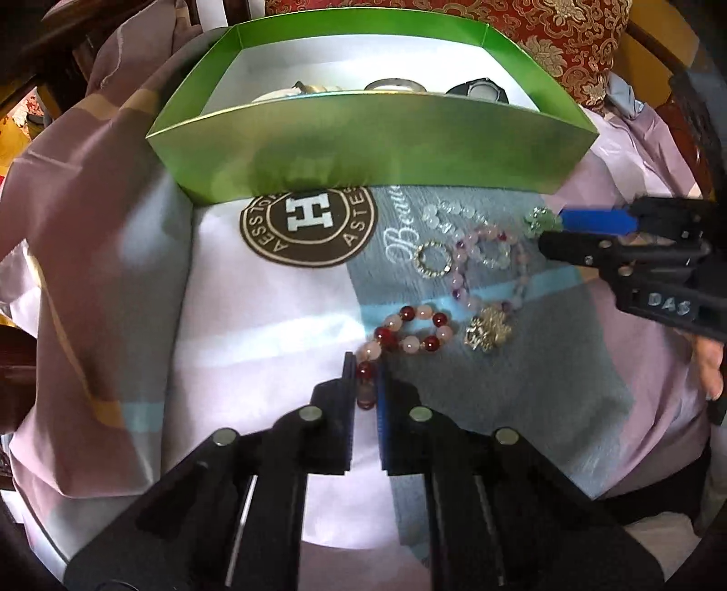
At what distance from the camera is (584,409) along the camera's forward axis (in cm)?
11.4

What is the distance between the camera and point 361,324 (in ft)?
0.441

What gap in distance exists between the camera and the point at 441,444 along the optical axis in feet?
0.201

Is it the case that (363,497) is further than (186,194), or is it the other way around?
(186,194)

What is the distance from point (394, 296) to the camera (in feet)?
0.468

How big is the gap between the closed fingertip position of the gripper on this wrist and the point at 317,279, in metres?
0.047

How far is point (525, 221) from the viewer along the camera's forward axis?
16.3cm

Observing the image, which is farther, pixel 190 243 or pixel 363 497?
pixel 190 243

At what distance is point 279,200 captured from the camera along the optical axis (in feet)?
0.542

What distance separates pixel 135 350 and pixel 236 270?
7.4cm

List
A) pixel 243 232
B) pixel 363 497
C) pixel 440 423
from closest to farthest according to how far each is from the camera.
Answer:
1. pixel 440 423
2. pixel 363 497
3. pixel 243 232

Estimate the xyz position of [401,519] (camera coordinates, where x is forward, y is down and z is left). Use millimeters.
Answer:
(96, 108, -18)

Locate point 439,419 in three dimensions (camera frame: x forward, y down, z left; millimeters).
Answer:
(72, 38, -22)

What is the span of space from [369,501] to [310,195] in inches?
6.82

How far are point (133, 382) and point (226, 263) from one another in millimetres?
86

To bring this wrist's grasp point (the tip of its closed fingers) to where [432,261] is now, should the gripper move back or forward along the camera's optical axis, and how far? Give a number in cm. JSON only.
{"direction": "forward", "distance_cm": 2.1}

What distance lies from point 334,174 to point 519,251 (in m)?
0.124

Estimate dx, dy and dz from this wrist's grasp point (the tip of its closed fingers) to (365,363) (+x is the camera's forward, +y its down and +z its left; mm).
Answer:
(-5, 0, -2)

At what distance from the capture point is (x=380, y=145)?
138mm

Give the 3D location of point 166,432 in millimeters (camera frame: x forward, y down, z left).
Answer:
(106, 77, 105)

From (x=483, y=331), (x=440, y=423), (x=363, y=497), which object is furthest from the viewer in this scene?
(x=483, y=331)

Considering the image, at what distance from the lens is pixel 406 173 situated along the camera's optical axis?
16.0 cm

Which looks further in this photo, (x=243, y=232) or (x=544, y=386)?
(x=243, y=232)

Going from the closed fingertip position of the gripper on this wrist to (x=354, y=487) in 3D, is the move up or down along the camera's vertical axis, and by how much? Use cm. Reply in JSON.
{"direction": "down", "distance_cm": 5.6}

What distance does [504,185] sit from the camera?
0.561 ft

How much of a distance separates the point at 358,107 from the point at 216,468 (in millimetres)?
147
